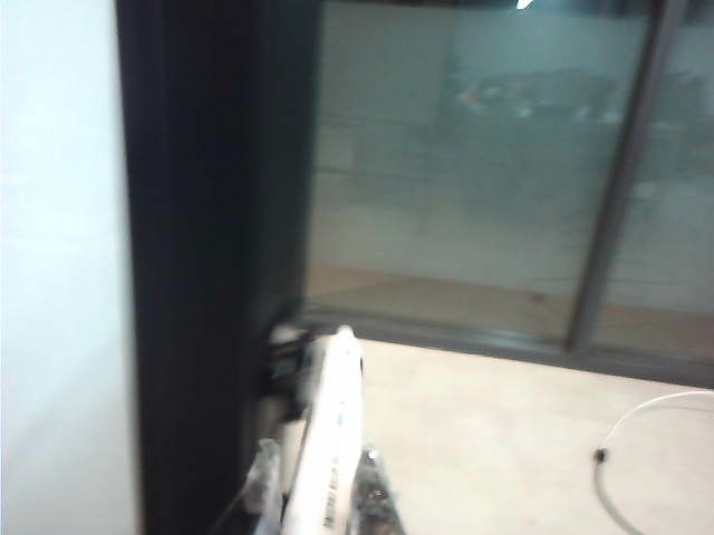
> Give the depth of the surface at (453,445) relative to the camera. In cm, please.
142
> How far back from the surface at (99,400) is the surface at (668,362) along the optical axis? In cm, please.
168
> The surface at (637,333) closer than 90 cm to the lens?
nope
